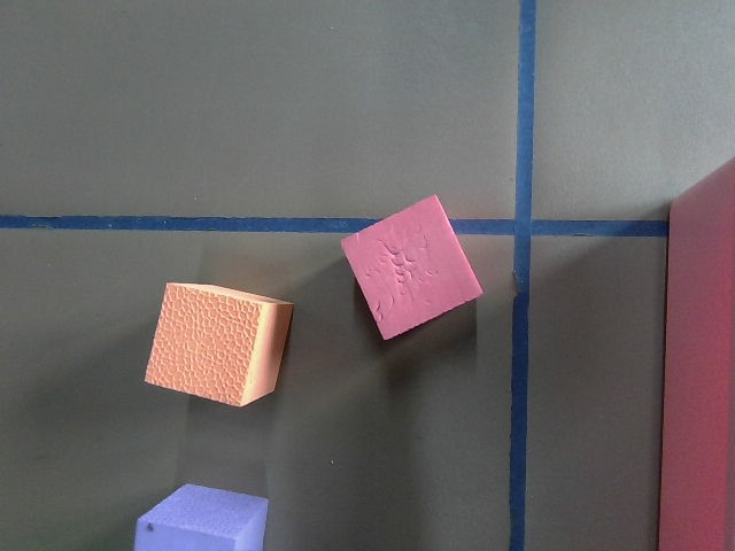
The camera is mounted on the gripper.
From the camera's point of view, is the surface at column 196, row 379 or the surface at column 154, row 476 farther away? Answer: The surface at column 154, row 476
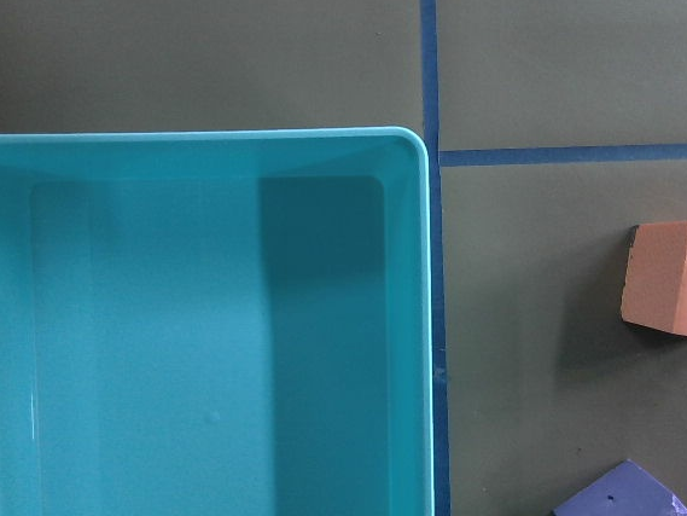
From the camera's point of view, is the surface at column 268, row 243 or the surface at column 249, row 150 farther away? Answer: The surface at column 268, row 243
